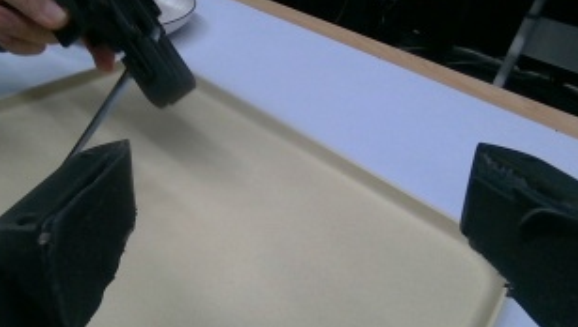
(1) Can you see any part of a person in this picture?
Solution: Yes, some fingers
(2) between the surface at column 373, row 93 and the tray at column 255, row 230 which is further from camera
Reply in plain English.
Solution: Farther: the surface at column 373, row 93
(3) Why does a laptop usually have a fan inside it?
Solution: The fan blows hot air away so the processor and other parts don't overheat.
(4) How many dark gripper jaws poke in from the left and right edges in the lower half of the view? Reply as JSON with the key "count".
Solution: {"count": 2}
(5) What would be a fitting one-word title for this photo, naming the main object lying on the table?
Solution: Tray
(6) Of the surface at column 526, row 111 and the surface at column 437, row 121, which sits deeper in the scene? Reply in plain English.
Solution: That's the surface at column 526, row 111.
